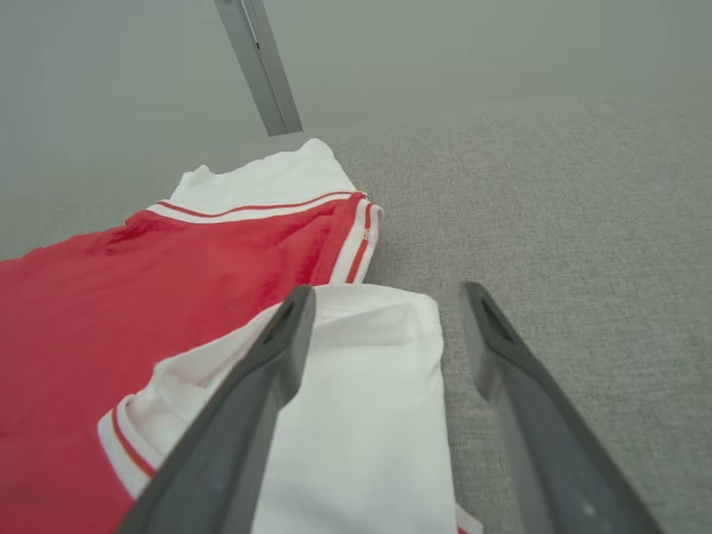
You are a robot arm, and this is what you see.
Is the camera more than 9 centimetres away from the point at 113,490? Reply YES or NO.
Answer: YES
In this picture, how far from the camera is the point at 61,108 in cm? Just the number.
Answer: 72.1
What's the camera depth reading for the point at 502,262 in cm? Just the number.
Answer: 19.0
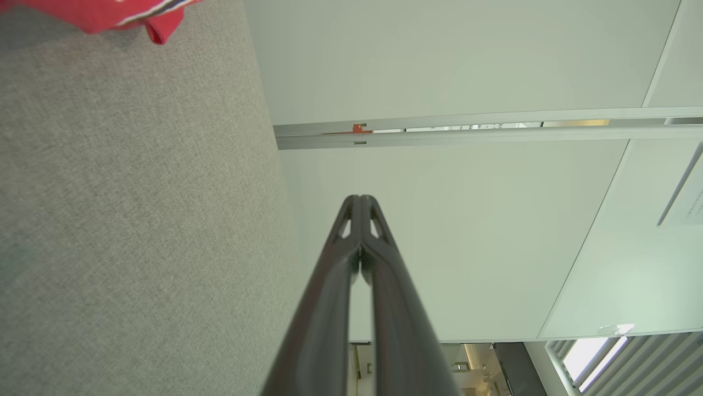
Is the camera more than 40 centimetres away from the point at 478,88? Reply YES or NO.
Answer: YES
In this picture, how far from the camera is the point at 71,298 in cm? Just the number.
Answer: 12.7
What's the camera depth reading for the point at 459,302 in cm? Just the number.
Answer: 104.3
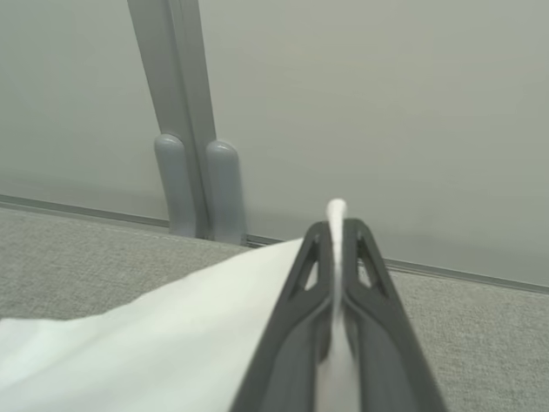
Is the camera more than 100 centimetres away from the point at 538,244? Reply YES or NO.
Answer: NO
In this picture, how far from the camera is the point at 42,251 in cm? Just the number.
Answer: 27.0
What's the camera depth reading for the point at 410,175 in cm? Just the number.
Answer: 48.5
